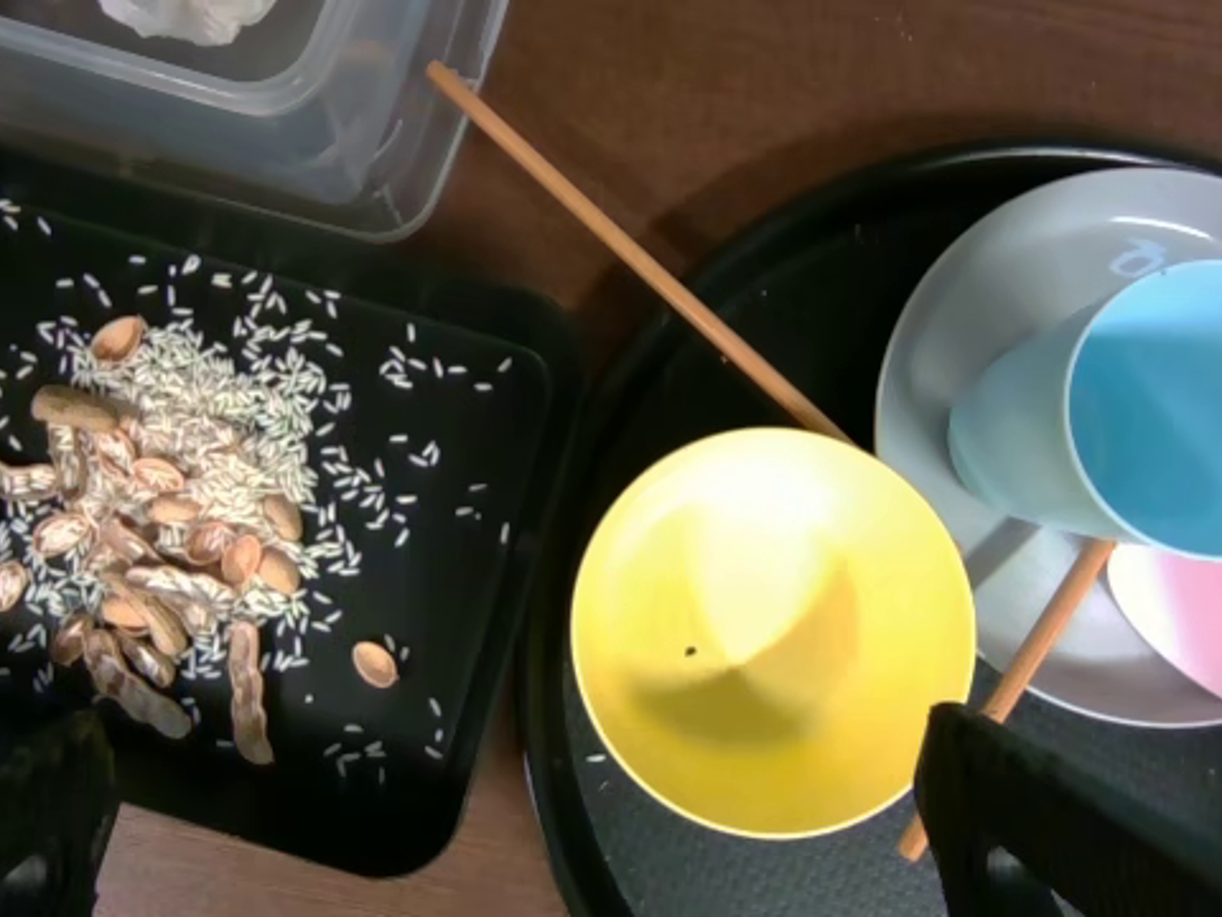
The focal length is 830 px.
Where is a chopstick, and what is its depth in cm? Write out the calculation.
Position in the image: (701, 317)
Edge pixels: (428, 65), (830, 436)
Apparent span = √((830 − 428)² + (436 − 65)²) = 547 px
Actual span ≈ 18.8 cm
Distance = focal length × actual span ÷ apparent span = 830 × 18.8 ÷ 547 = 28.5 cm
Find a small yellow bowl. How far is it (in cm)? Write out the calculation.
Position in the image: (772, 602)
Edge pixels: (660, 801), (877, 462)
Apparent span = √((877 − 660)² + (801 − 462)²) = 403 px
Actual span ≈ 12.5 cm
Distance = focal length × actual span ÷ apparent span = 830 × 12.5 ÷ 403 = 25.7 cm
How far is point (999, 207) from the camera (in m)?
0.283
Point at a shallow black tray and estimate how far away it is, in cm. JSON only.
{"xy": [808, 284], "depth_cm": 29.7}
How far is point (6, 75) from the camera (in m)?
0.246
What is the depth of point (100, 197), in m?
0.286
